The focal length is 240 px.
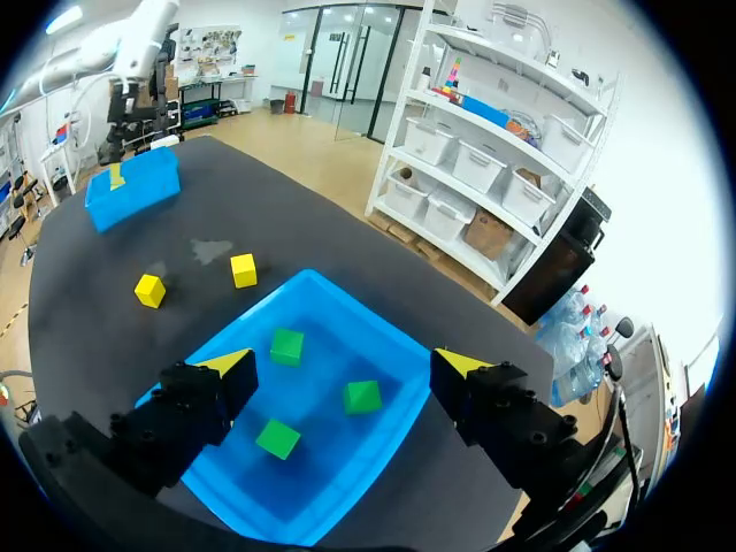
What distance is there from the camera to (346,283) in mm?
348

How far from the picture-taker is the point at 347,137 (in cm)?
291.8

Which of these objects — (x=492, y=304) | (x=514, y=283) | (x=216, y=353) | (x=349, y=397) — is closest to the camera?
(x=216, y=353)

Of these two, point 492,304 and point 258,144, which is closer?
point 492,304

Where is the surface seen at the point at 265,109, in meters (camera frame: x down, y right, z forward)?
(-2.811, -1.567, 3.411)

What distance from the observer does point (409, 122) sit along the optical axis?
1.214m

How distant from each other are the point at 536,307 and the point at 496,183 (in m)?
0.860

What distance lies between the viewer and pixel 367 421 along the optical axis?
219 mm

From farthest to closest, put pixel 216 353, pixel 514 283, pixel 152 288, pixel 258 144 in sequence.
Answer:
pixel 258 144 → pixel 514 283 → pixel 152 288 → pixel 216 353

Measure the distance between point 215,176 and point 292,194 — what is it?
21.1 centimetres

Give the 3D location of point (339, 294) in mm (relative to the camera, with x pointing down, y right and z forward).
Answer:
(26, -14, 246)

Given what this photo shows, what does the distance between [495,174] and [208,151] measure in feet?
4.283

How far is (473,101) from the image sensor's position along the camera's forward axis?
94.5 centimetres

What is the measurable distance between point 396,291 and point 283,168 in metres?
2.004

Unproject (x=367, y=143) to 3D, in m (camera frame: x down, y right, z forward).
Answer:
(-1.667, 0.177, 2.915)

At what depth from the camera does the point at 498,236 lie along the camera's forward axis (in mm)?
1349

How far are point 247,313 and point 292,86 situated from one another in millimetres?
4185

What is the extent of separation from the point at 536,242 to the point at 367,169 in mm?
1744

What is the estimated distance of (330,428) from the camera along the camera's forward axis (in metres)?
0.207

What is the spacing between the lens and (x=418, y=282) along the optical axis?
0.379 m

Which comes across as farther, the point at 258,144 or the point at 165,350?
the point at 258,144

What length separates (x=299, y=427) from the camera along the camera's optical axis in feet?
0.661

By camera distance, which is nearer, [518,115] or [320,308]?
[320,308]
